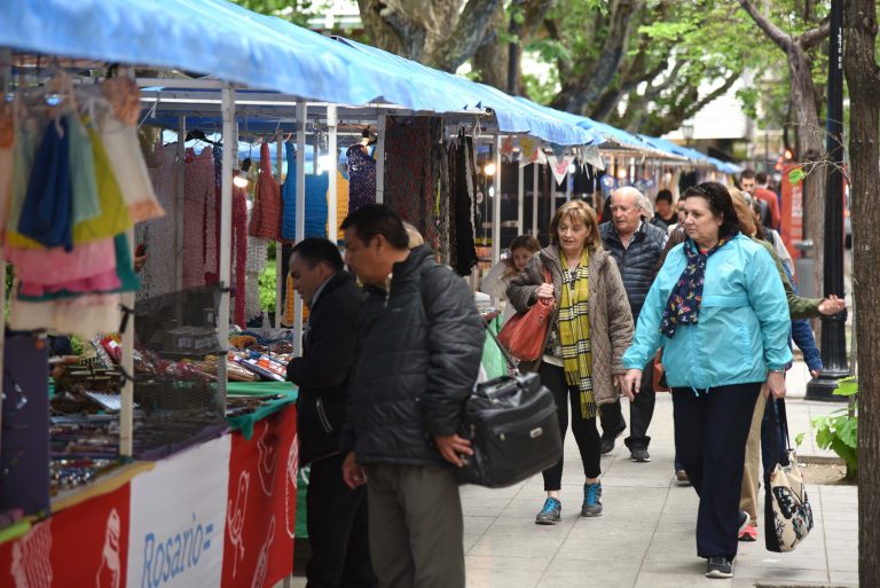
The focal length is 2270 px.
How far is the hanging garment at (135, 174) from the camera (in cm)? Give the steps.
Edges: (109, 110), (150, 220)
Real span: about 36.0 cm
Span in the image = sqrt((150 - 109)^2 + (220 - 110)^2) = 117 px
Depth = focal length * real span / span in the image = 2270 * 36.0 / 117 = 698.5 cm
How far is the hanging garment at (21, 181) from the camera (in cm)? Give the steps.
Edges: (25, 116), (22, 247)
Real span: about 38.2 cm
Span in the image = sqrt((25 - 22)^2 + (247 - 116)^2) = 131 px
Depth = focal length * real span / span in the image = 2270 * 38.2 / 131 = 661.9 cm
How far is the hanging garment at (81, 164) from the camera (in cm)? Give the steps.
Edges: (78, 119), (84, 222)
Real span: about 30.3 cm
Span in the image = sqrt((84 - 78)^2 + (222 - 119)^2) = 103 px
Depth = focal length * real span / span in the image = 2270 * 30.3 / 103 = 667.8 cm
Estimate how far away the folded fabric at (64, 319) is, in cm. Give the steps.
Edges: (9, 316), (121, 316)
Real span: about 33.5 cm
Span in the image = 121 - 9 = 112 px
Depth = focal length * real span / span in the image = 2270 * 33.5 / 112 = 679.0 cm
